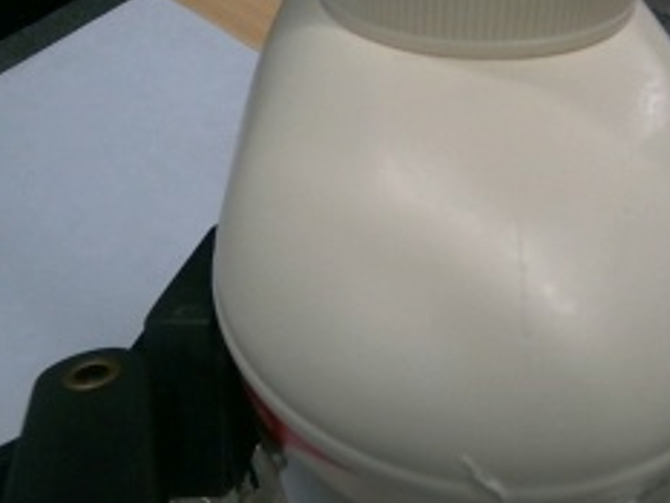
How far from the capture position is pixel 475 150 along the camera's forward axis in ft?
0.204

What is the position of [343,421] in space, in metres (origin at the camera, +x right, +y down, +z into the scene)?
(0.001, 0.016, 0.061)

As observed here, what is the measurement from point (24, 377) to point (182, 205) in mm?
107

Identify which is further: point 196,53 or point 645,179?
point 196,53

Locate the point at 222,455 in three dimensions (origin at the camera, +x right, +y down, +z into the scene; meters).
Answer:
(-0.014, 0.025, 0.080)

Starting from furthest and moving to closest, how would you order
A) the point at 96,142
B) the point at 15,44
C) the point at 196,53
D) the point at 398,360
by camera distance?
the point at 15,44
the point at 196,53
the point at 96,142
the point at 398,360

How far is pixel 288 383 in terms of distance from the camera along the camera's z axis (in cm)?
6.5

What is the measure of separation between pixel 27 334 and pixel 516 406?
28.7 centimetres

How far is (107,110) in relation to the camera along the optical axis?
37.0 cm

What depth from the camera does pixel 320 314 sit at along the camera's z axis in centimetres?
6.2

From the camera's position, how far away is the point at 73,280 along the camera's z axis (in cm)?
31.1

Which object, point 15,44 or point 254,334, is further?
point 15,44

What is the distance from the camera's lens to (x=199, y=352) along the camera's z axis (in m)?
0.077

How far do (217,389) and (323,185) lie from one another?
30 mm

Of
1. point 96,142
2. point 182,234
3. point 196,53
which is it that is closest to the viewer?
point 182,234

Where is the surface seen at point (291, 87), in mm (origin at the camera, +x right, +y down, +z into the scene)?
(-5, -19, 72)

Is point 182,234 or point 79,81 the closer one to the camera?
point 182,234

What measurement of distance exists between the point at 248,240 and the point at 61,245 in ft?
0.925

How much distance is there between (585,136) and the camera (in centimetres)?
6.3

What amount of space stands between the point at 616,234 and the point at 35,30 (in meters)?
1.557

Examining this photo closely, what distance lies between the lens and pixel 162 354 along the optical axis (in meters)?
0.078

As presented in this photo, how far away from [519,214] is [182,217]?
0.931ft

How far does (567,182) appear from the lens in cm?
6.1
